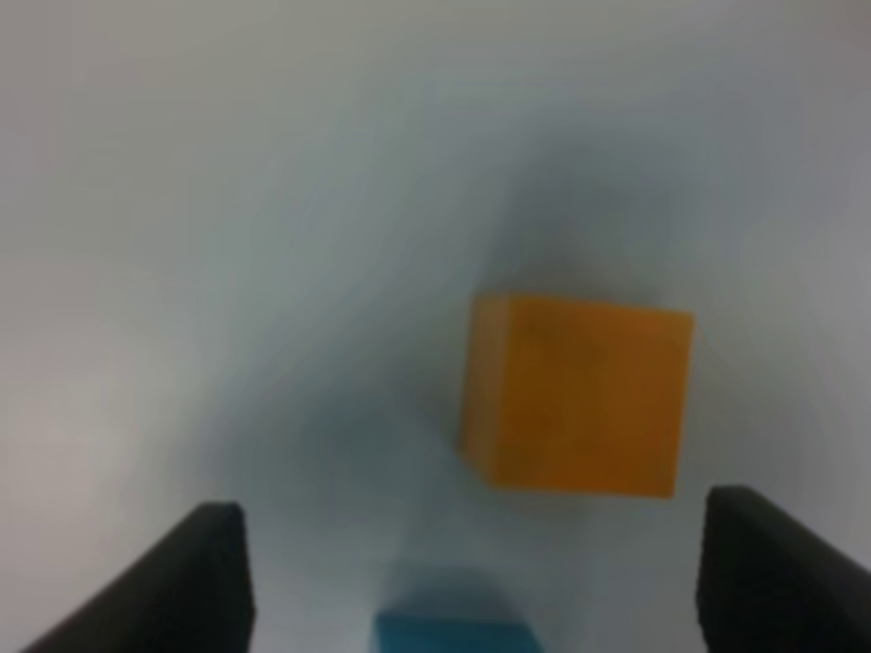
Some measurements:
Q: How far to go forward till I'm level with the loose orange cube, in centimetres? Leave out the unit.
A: 4.3
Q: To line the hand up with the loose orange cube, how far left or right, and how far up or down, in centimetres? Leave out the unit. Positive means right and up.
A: 2.4, 0.2
